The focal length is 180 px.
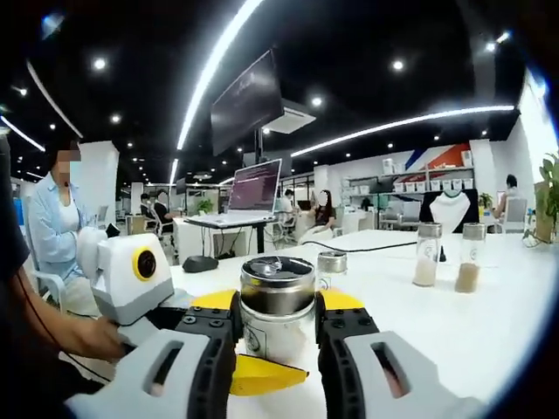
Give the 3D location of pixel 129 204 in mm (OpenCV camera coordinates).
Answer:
(-5121, -163, 4849)

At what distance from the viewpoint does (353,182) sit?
5.199 metres

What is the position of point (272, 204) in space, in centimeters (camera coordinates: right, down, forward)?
(-2.0, -1.8, 71.4)

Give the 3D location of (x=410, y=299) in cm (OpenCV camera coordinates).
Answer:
(22.0, 15.1, 22.1)

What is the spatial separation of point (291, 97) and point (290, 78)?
19.77 inches

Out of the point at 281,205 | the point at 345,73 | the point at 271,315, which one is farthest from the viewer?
the point at 281,205

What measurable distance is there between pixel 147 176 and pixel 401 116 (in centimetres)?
790.2

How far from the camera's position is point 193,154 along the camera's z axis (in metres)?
5.025

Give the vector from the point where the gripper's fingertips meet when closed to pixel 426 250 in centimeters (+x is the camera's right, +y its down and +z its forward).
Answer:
(26.2, 2.0, 12.4)

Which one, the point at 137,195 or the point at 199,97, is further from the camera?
the point at 137,195

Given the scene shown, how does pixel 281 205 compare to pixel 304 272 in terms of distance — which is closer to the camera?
pixel 304 272

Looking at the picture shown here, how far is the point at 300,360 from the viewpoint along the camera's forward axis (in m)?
0.087

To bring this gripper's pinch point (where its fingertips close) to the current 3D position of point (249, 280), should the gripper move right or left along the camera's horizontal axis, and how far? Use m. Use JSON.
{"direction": "left", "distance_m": 0.026}

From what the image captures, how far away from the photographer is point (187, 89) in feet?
7.453

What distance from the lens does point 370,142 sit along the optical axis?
4656 millimetres

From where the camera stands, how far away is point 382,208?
3.249 meters

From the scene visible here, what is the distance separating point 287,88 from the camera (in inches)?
101.76

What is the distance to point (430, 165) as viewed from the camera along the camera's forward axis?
3549 mm

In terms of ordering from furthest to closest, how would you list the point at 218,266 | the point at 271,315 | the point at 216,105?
1. the point at 216,105
2. the point at 218,266
3. the point at 271,315

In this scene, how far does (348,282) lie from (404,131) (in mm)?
5081

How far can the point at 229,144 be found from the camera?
2.844 ft

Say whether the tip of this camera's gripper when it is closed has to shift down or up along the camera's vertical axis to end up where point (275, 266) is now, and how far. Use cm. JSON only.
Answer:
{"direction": "up", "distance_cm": 2.1}

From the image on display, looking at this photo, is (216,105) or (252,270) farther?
(216,105)

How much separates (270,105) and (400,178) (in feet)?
16.401

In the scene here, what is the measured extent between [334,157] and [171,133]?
15.142 ft

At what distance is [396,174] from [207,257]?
5.193m

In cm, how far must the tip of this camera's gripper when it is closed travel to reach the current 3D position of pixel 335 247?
59.1
